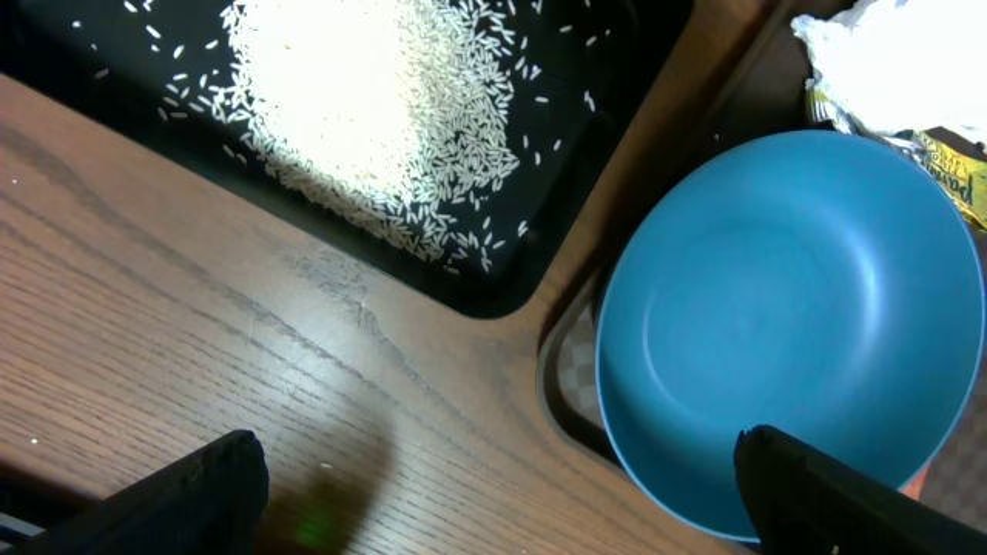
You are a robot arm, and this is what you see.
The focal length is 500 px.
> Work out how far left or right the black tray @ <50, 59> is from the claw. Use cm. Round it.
Roughly 20cm left.
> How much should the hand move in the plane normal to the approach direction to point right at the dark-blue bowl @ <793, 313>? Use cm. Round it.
You'd move 17cm right and 7cm down.
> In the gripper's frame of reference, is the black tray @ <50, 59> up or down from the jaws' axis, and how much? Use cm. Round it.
Move the gripper 6cm up.
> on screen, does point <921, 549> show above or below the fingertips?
Point <921, 549> appears below the fingertips in the picture.
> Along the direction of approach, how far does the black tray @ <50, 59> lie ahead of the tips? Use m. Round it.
Roughly 0.17m.
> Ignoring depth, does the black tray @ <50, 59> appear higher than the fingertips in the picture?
Yes.
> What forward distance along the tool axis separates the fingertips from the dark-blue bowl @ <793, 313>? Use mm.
It's 175mm.
